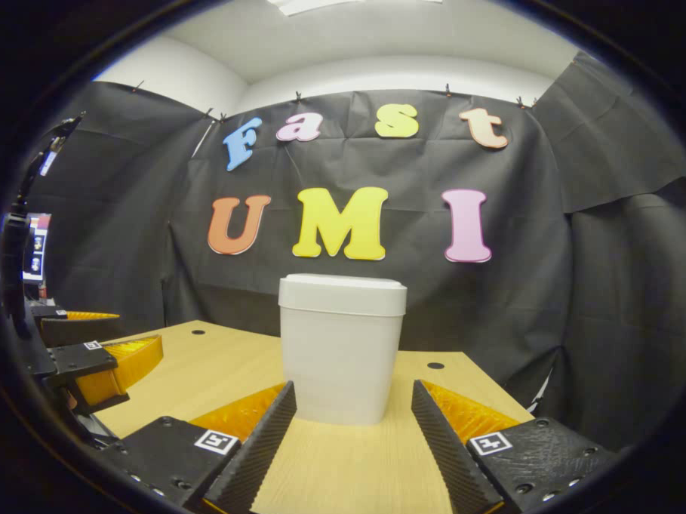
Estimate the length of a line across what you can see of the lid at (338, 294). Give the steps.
Physical size ≈ 19.1 cm
Edges: (279, 290), (405, 299)
Size in the image = sqrt((405 - 279)^2 + (299 - 290)^2) = 126 px
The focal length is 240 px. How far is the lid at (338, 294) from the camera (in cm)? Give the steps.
Distance from the camera = focal length * physical size / size in the image = 240 * 19.1 / 126 = 36.4 cm
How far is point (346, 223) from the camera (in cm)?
86.6
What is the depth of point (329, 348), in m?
0.356
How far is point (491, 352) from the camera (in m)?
0.762
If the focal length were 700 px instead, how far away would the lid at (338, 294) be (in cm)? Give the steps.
Distance from the camera = focal length * physical size / size in the image = 700 * 19.1 / 126 = 106.1 cm
